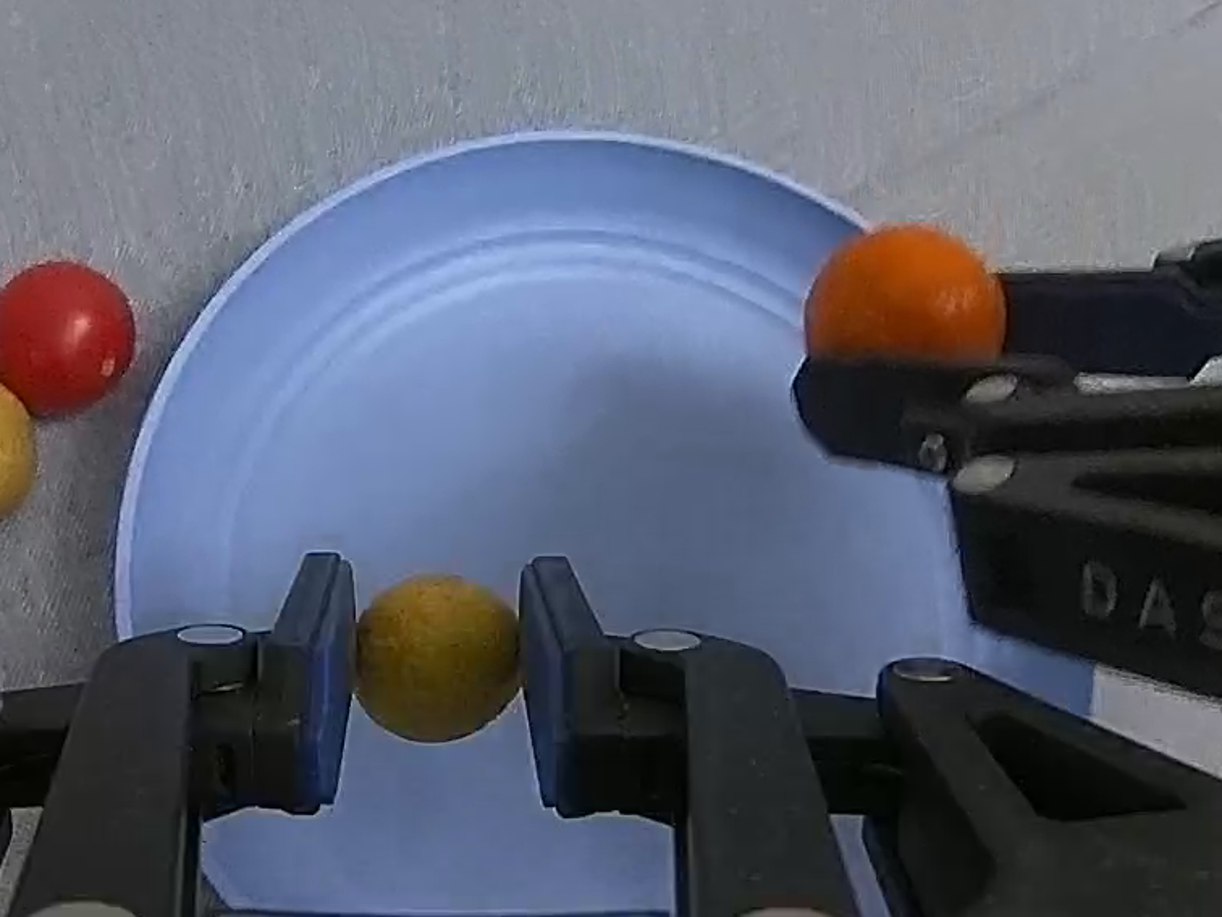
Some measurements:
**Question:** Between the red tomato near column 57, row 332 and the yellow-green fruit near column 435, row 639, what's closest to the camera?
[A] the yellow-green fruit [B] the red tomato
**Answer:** A

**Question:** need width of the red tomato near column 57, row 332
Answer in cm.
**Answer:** 3.0 cm

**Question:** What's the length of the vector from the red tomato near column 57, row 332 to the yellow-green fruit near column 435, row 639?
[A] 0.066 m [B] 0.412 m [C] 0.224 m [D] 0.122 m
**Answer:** D

